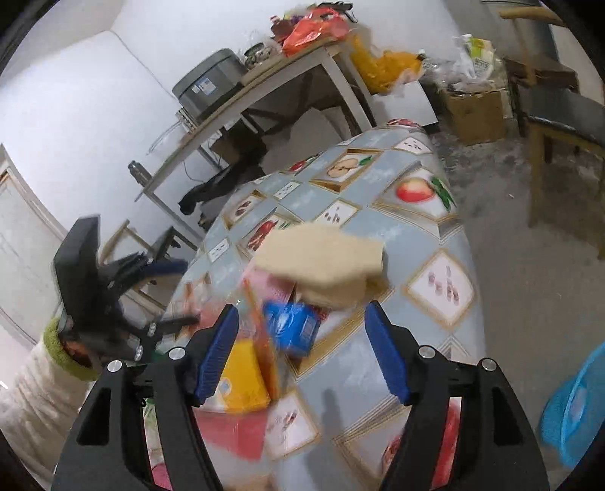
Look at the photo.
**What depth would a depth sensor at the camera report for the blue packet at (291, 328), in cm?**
Maybe 21.8 cm.

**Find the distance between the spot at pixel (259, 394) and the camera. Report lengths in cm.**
Depth: 19.1 cm.

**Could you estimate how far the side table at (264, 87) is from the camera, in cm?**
Its depth is about 54.2 cm.

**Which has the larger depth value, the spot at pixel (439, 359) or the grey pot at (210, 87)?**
The grey pot at (210, 87) is the more distant one.

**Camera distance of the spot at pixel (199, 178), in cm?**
About 152.7 cm from the camera.

